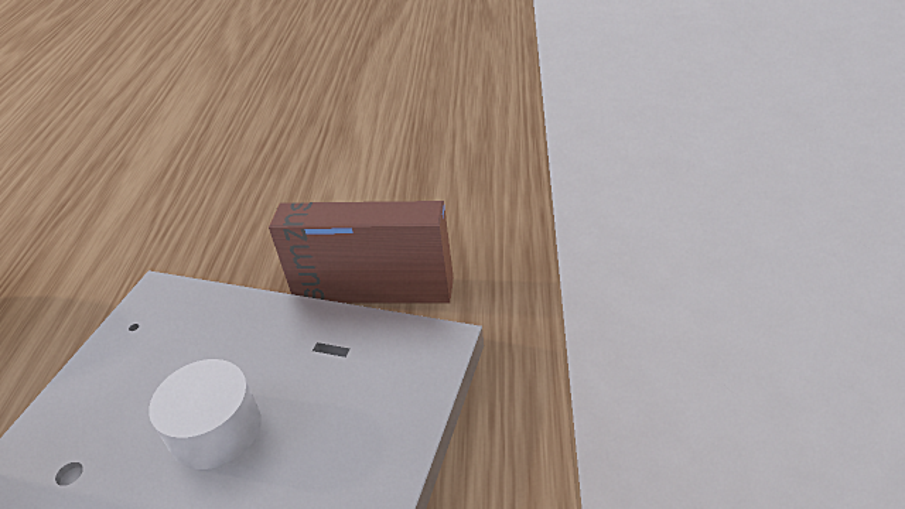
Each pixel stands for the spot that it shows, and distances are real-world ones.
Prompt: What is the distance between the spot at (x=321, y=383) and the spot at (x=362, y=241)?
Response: 64mm.

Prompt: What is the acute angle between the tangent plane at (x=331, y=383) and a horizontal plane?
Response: 0°.

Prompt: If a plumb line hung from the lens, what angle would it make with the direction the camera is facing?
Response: 49°.

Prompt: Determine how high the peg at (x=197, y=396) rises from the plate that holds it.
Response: 21mm.

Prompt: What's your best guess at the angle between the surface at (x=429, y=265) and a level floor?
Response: 90°.

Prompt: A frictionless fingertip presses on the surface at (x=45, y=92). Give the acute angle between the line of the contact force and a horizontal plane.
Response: 90°.

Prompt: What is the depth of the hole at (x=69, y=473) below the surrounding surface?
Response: 4mm.

